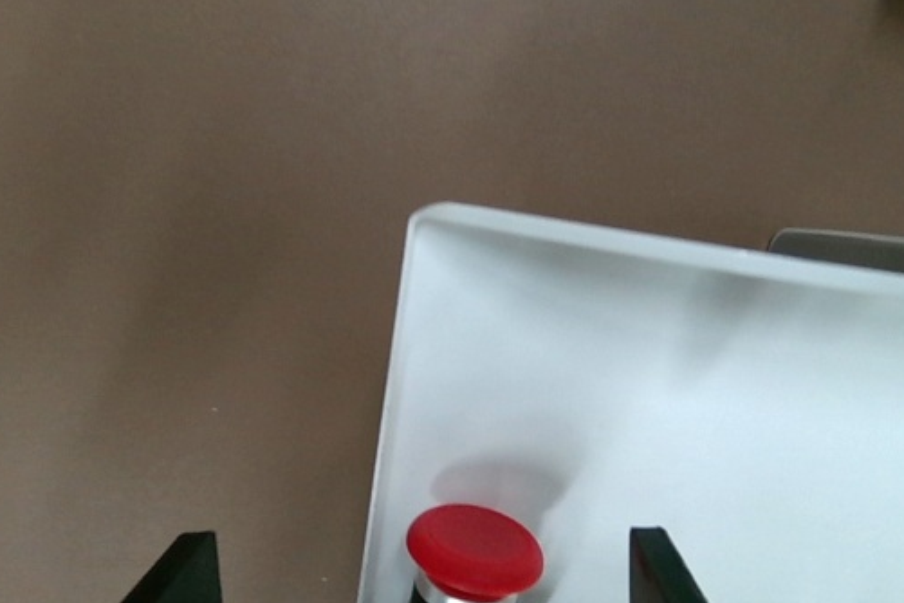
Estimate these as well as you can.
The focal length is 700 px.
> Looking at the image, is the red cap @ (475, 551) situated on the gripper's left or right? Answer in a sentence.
The red cap @ (475, 551) lies to the gripper's right.
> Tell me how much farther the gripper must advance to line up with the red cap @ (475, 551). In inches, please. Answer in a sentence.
In the pointing direction, the distance still to close between the jaws and the red cap @ (475, 551) is 0.9 inches.
